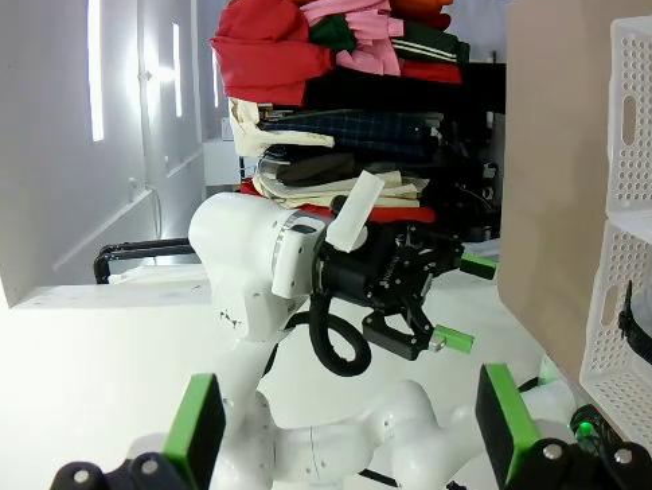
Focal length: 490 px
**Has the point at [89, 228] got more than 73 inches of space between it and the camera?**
yes

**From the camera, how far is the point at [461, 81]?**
roughly 174.2 centimeters

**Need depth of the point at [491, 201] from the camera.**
roughly 288.5 centimeters

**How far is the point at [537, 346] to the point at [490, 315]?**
roughly 33.0 centimeters

